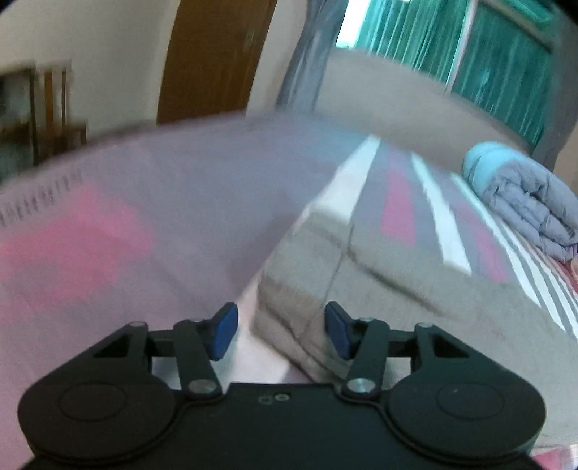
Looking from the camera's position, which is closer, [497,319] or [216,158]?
[497,319]

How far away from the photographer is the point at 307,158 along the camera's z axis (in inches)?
20.52

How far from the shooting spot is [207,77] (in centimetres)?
162.5

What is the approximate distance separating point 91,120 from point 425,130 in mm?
2243

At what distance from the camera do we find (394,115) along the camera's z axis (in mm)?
1418

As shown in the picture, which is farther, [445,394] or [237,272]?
[237,272]

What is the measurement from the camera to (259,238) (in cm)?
26.3

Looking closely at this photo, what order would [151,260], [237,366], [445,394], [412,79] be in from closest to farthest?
[445,394], [237,366], [151,260], [412,79]

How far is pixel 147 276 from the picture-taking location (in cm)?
18.7

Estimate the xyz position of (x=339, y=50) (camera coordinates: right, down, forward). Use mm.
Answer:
(348, -1199, 1323)

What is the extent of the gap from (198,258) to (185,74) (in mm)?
2058

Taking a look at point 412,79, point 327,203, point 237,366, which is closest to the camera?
point 237,366

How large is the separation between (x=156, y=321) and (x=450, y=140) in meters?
1.794

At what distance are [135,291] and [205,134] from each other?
40.1cm

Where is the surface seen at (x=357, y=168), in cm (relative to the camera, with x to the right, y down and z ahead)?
(16.6, -17.0, 57.0)

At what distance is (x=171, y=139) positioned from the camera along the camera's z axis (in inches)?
16.40

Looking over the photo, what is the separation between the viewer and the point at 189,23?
1412 mm

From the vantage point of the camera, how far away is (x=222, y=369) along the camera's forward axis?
5.92 inches

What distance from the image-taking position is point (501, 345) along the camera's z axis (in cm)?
19.3

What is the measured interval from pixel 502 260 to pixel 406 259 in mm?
342

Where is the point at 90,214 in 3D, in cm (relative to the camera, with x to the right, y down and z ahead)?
(-18.7, -2.9, 21.2)

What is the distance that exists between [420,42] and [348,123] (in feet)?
3.303

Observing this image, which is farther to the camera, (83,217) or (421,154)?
(421,154)
